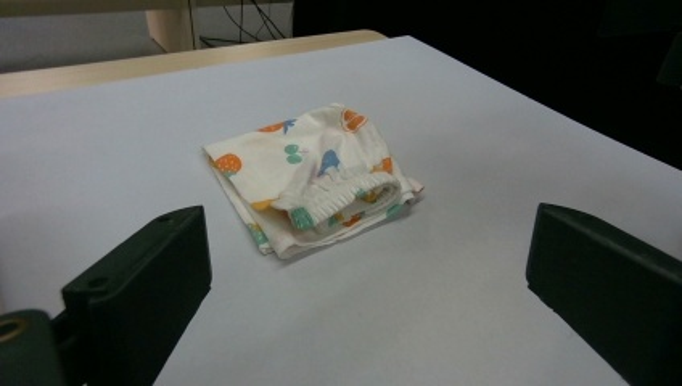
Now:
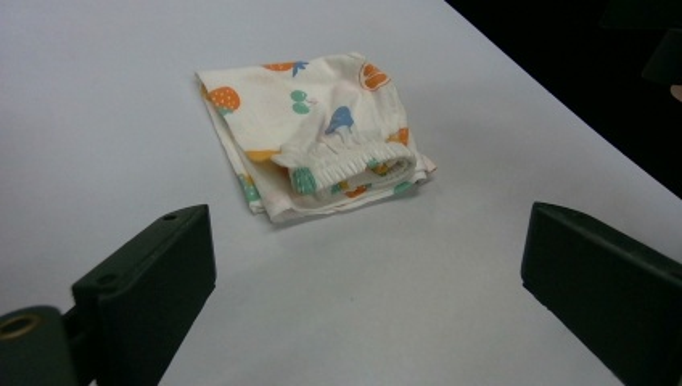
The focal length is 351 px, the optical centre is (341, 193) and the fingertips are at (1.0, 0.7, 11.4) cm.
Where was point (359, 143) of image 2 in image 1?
[346, 179]
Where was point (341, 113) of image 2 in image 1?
[328, 156]
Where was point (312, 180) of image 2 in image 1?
[309, 216]
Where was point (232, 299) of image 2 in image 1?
[252, 330]
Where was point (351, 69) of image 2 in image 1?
[333, 118]
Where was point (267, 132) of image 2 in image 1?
[267, 184]
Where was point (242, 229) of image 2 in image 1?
[255, 269]
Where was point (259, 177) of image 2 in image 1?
[265, 223]
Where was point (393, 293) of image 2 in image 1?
[398, 304]
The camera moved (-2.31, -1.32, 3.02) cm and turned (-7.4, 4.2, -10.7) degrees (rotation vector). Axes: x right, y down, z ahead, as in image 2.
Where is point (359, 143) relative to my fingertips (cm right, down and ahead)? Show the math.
Match in image 1: (346, 179)
Lens distortion: small
Corrected for the turn = (346, 179) rotated by (7.4, -4.2, 10.7) degrees = (327, 132)
Disparity in x = 327 - 359 = -32 px
Pixels from centre = 327 - 341 = -14 px
Depth = (focal length * move right - pixels from centre * move ahead) / disparity = (351 * (-2.31) - (-14) * 3.02) / (-32) = (-810.81 - (-42.28)) / (-32) = -768.53 / (-32) = 24.0 cm
Right of the camera = (x - centre x) * depth / focal length = (359 - 341) * 24.0 / 351 = 1.2 cm
Down from the camera = (y - centre y) * depth / focal length = (143 - 193) * 24.0 / 351 = -3.4 cm
From the fingertips = (right, down, depth) - fingertips = (1.2, -3.4, 24.0) - (1.0, 0.7, 11.4) = (0.2, -4.1, 12.6) cm
Between the fingers? no
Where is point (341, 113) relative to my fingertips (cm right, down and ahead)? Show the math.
Match in image 1: (328, 156)
Lens distortion: small
Corrected for the turn = (328, 156) rotated by (7.4, -4.2, 10.7) degrees = (313, 105)
Disparity in x = 313 - 341 = -28 px
Pixels from centre = 313 - 341 = -28 px
Depth = (focal length * move right - pixels from centre * move ahead) / disparity = (351 * (-2.31) - (-28) * 3.02) / (-28) = (-810.81 - (-84.56)) / (-28) = -726.25 / (-28) = 25.9 cm
Right of the camera = (x - centre x) * depth / focal length = (341 - 341) * 25.9 / 351 = 0.0 cm
Down from the camera = (y - centre y) * depth / focal length = (113 - 193) * 25.9 / 351 = -5.9 cm
From the fingertips = (right, down, depth) - fingertips = (0.0, -5.9, 25.9) - (1.0, 0.7, 11.4) = (-1.0, -6.6, 14.5) cm
Between the fingers? no
